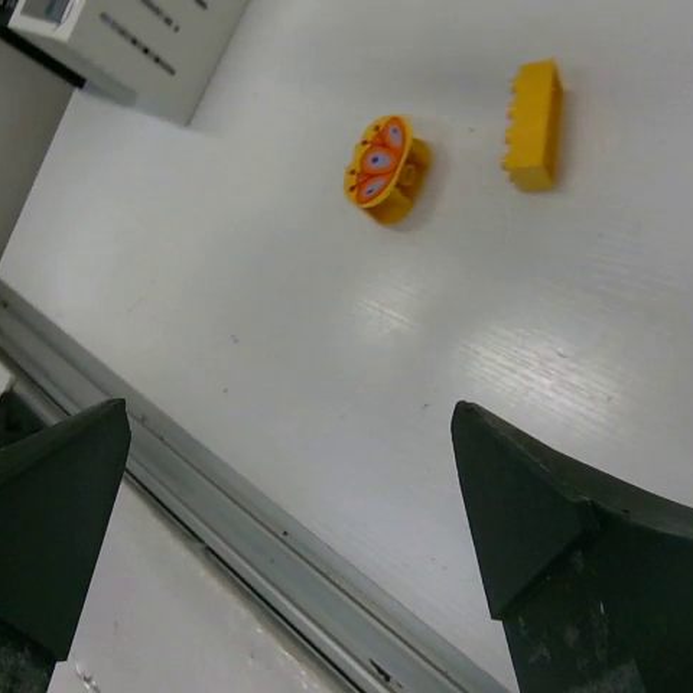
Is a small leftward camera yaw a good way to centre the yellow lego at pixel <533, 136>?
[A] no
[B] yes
[A] no

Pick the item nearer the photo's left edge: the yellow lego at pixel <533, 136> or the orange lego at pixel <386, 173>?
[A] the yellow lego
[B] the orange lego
[B] the orange lego

